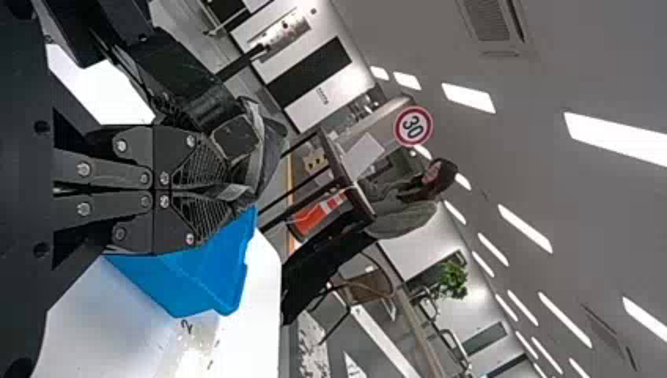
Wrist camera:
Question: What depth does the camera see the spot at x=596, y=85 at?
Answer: approx. 2.4 m

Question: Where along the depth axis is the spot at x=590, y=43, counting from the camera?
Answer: approx. 2.2 m

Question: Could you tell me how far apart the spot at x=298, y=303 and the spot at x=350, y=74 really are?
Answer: approx. 5.9 m

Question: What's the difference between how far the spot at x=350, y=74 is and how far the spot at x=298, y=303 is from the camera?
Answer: approx. 5.0 m

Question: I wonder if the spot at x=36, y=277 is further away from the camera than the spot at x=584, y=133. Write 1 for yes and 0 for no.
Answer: 0

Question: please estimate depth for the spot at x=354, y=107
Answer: approx. 7.3 m

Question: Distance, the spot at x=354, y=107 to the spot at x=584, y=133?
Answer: approx. 5.1 m

